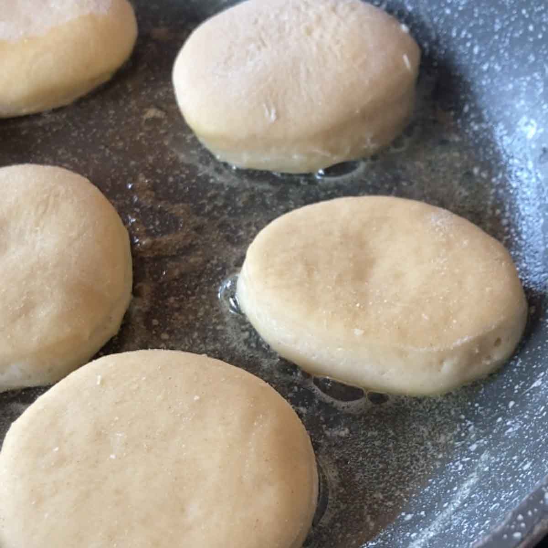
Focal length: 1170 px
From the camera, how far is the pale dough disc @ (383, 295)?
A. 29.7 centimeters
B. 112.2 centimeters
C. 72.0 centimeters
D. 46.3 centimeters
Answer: A
